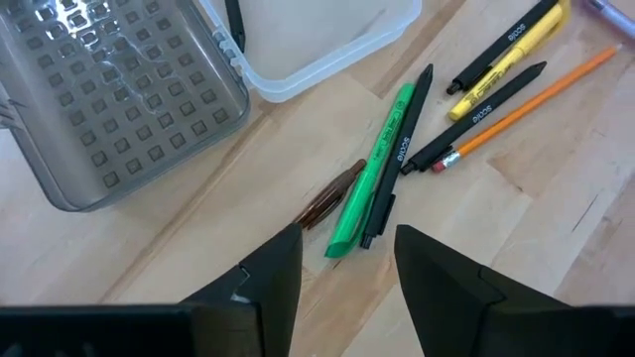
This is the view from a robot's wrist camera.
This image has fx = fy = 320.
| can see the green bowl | 0 |
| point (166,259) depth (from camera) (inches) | 8.5 |
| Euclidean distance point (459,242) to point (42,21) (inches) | 13.7 |
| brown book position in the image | can't see any brown book |
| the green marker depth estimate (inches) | 8.9 |
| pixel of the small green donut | small green donut not visible |
